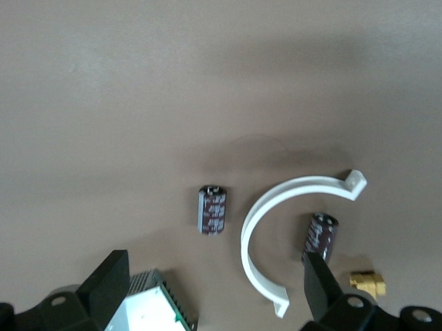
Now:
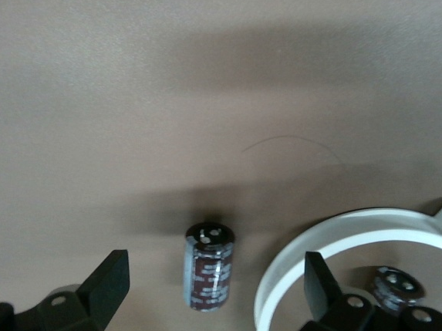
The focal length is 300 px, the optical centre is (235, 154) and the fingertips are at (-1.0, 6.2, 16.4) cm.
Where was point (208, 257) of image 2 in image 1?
[212, 202]
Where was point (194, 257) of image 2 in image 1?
[204, 201]
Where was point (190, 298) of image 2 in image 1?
[202, 226]
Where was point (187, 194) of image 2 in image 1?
[199, 168]
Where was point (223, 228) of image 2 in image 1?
[220, 188]
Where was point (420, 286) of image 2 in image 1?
[335, 221]
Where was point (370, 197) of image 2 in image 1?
[305, 170]
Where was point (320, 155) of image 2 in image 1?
[275, 145]
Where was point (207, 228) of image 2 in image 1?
[211, 188]
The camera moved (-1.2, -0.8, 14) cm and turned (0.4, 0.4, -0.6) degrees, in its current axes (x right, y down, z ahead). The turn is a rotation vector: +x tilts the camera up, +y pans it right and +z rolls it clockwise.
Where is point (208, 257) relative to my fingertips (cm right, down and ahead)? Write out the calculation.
Match in image 1: (212, 202)
Lens distortion: small
With the camera's turn undone = (212, 202) rotated by (-0.4, -0.4, 0.6) degrees = (209, 204)
Parallax in y = 204 - 257 = -53 px
Pixels from centre = 204 - 154 = 50 px
Depth = (focal length * move down - pixels from centre * move ahead) / parallax = (300 * (-0.8) - 50 * 14) / (-53) = (-240 - 700) / (-53) = -940 / (-53) = 17.7 cm
Right of the camera = (x - centre x) * depth / focal length = (208 - 235) * 17.7 / 300 = -1.6 cm
Down from the camera = (y - centre y) * depth / focal length = (257 - 154) * 17.7 / 300 = 6.1 cm
Offset = (right, down, depth) - fingertips = (-1.6, 6.1, 17.7) - (-1.0, 6.2, 16.4) = (-0.6, -0.1, 1.3) cm
Between the fingers? maybe
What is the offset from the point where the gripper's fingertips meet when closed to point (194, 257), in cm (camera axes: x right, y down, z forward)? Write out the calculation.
Match in image 1: (204, 201)
Lens distortion: small
With the camera's turn undone = (204, 201) rotated by (-0.4, -0.4, 0.6) degrees = (201, 203)
Parallax in y = 203 - 257 = -54 px
Pixels from centre = 203 - 154 = 49 px
Depth = (focal length * move down - pixels from centre * move ahead) / parallax = (300 * (-0.8) - 49 * 14) / (-54) = (-240 - 686) / (-54) = -926 / (-54) = 17.1 cm
Right of the camera = (x - centre x) * depth / focal length = (194 - 235) * 17.1 / 300 = -2.3 cm
Down from the camera = (y - centre y) * depth / focal length = (257 - 154) * 17.1 / 300 = 5.9 cm
Offset = (right, down, depth) - fingertips = (-2.3, 5.9, 17.1) - (-1.0, 6.2, 16.4) = (-1.3, -0.3, 0.7) cm
Between the fingers? maybe
